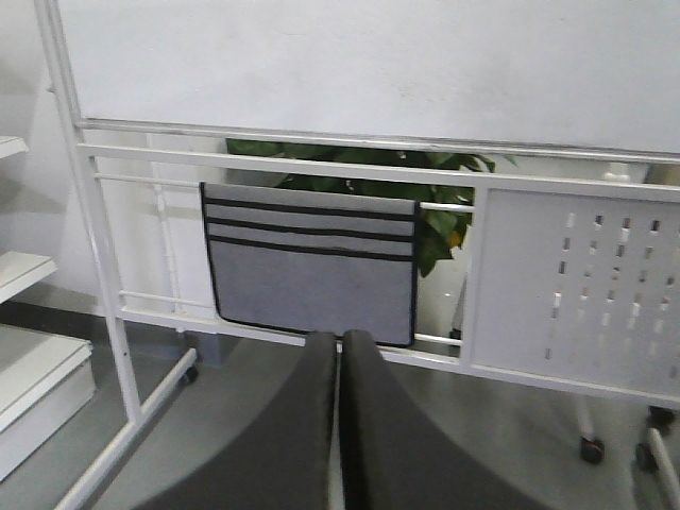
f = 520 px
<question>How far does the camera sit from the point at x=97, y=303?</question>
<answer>Roughly 168.0 centimeters.</answer>
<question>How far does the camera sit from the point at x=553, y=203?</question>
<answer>Roughly 82.0 centimeters.</answer>
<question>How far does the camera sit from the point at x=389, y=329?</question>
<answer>Roughly 98.6 centimeters.</answer>
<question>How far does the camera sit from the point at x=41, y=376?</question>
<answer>Roughly 133.3 centimeters.</answer>
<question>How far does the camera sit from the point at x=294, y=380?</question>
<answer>Roughly 9.3 centimeters.</answer>
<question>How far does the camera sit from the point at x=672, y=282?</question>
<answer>Roughly 82.3 centimeters.</answer>
